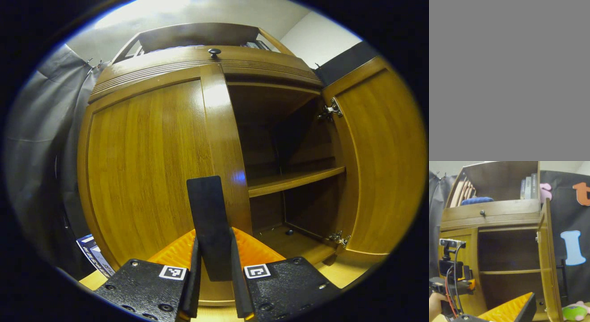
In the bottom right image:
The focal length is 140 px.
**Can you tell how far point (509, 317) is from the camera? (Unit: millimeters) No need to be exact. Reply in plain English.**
103 mm from the camera.

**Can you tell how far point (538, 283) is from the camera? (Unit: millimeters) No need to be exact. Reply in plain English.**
919 mm from the camera.

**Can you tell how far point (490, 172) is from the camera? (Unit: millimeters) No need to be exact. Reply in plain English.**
907 mm from the camera.

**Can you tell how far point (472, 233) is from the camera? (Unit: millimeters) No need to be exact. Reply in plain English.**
617 mm from the camera.

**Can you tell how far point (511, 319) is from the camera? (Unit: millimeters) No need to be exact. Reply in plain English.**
99 mm from the camera.

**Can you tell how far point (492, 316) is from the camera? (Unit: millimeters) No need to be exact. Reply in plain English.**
105 mm from the camera.

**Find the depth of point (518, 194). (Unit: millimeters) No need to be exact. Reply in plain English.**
Estimated at 1086 mm.

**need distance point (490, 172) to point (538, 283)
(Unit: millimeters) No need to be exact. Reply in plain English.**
About 1012 mm apart.

